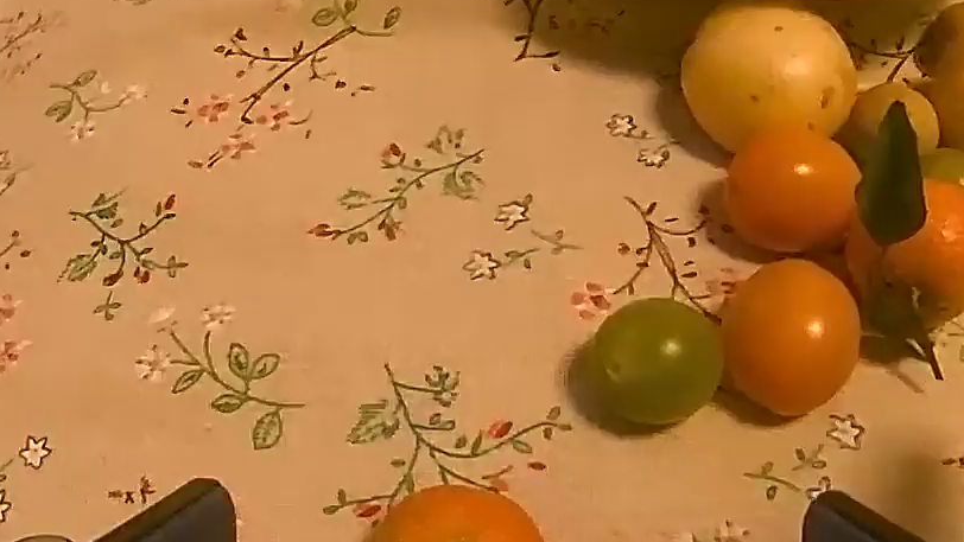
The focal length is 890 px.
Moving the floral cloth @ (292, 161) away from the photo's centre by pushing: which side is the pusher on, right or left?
right
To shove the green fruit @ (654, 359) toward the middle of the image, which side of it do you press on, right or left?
right
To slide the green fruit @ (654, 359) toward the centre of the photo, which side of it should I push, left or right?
right
